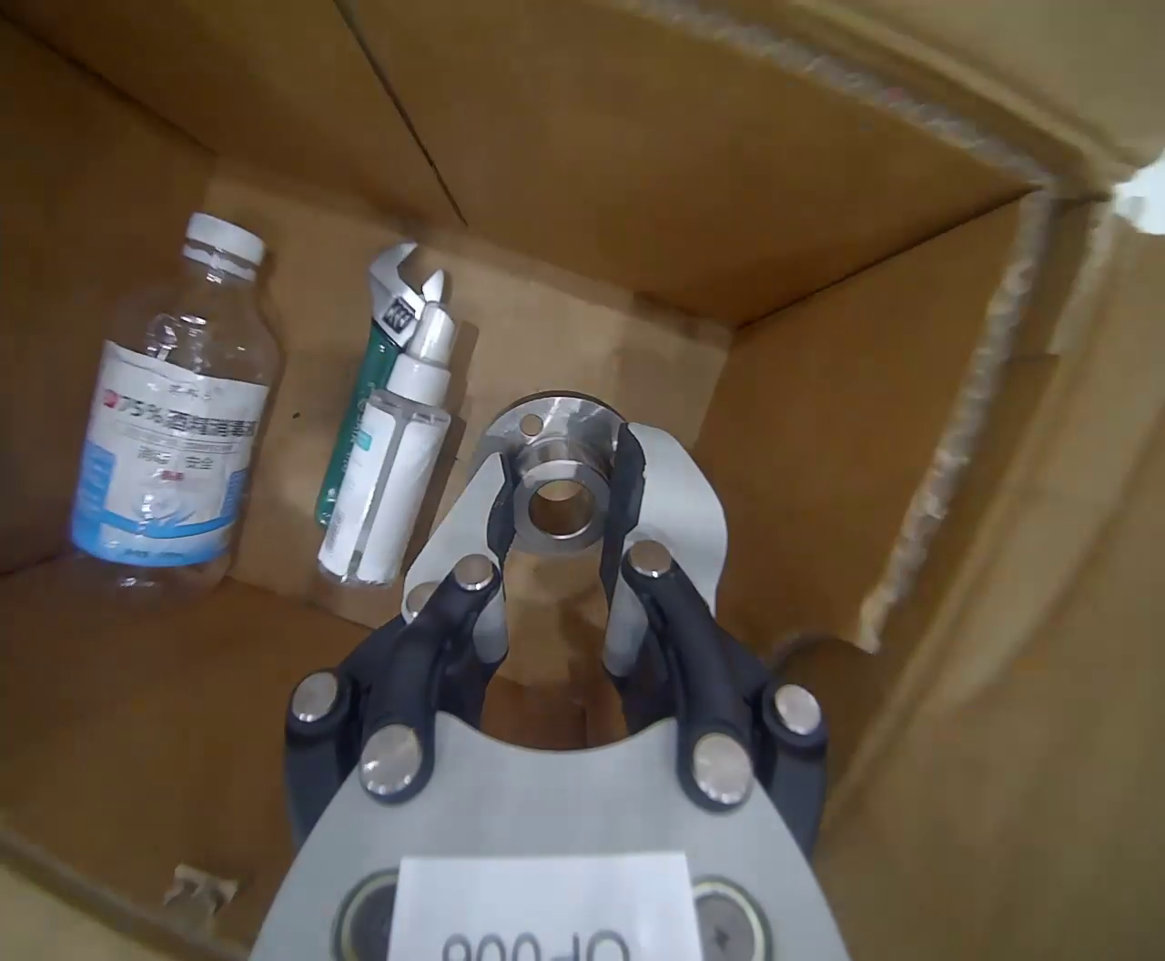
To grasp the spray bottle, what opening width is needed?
3.8cm
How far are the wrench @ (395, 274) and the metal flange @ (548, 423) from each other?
13.4cm
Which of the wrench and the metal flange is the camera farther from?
the wrench
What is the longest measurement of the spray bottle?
13.9cm
